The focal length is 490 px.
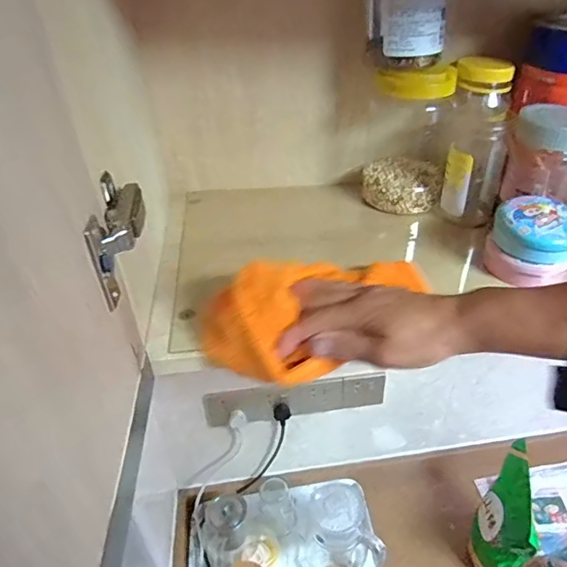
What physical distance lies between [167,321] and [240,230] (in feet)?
0.509

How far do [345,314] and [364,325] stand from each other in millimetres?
20

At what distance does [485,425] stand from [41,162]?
3.647ft

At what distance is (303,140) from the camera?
0.631m

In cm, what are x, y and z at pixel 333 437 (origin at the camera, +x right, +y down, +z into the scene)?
(12.0, 36.3, 112.7)

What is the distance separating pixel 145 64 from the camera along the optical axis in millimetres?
560

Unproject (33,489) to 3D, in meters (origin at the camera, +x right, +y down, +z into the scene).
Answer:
(-0.099, 0.083, 0.204)

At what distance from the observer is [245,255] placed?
0.516 meters

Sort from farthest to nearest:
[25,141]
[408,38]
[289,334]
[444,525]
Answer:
[444,525] > [408,38] > [289,334] > [25,141]

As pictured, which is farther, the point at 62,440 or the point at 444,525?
the point at 444,525

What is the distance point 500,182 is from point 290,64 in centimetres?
28.2

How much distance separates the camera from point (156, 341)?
0.419 m

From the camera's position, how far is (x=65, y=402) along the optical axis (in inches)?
9.60

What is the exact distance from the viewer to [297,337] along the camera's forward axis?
378 mm

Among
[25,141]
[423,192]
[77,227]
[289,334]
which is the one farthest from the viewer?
[423,192]

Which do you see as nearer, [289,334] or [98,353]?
[98,353]

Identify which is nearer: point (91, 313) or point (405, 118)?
point (91, 313)

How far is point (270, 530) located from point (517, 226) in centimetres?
87.8

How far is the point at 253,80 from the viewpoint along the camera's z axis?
593 mm

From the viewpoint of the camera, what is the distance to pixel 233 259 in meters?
0.511

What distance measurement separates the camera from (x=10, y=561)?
0.179 metres

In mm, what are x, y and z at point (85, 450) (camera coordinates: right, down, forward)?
(-103, 89, 267)

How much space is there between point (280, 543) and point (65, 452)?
3.087 ft
